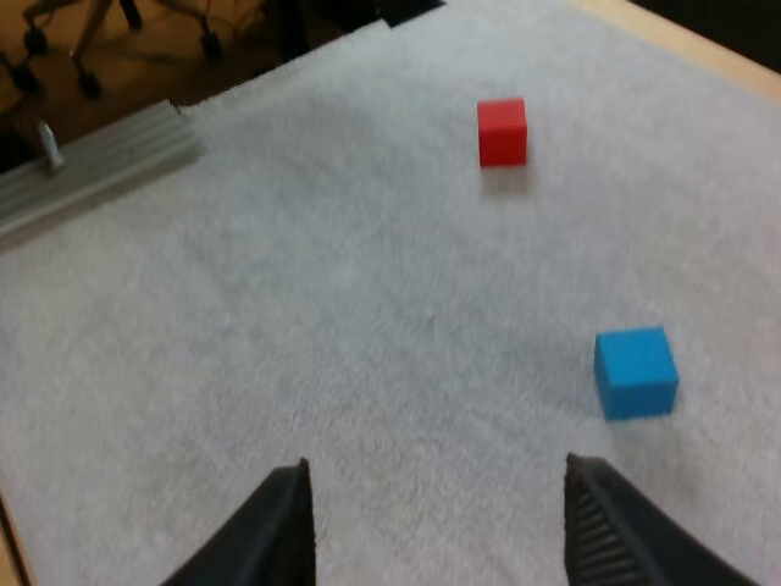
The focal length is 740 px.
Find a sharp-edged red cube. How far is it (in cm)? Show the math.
Pixel: (503, 116)
Endpoints: (501, 101), (504, 165)
Span in the image = √((504 − 501)² + (165 − 101)²) = 64 px
Physical span ≈ 5.3 cm
Distance = focal length × physical span ÷ span in the image = 740 × 5.3 ÷ 64 = 61.3 cm
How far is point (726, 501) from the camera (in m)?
0.428
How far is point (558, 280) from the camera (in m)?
0.549
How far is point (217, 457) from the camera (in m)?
0.484
